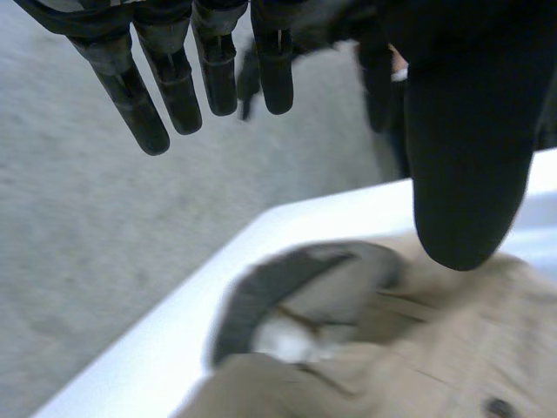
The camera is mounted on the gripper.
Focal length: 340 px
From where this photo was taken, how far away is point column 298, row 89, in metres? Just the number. 1.287
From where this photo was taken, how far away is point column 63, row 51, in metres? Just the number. 0.674
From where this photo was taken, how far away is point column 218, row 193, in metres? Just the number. 0.924
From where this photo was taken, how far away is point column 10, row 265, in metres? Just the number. 0.565
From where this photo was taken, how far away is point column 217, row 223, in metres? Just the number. 0.906
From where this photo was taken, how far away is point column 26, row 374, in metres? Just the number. 0.561
